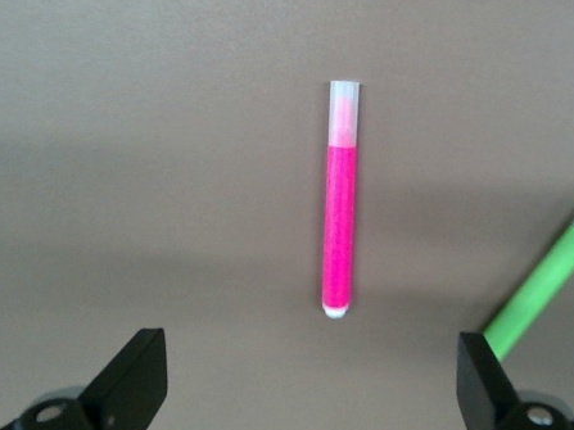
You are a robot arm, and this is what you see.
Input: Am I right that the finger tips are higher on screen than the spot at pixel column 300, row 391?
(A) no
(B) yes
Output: B
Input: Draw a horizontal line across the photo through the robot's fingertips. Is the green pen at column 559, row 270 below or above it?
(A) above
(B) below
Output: A
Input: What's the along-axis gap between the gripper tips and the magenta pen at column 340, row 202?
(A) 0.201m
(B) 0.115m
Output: B
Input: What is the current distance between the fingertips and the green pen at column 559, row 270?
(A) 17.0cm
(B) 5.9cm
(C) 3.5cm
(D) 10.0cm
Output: A
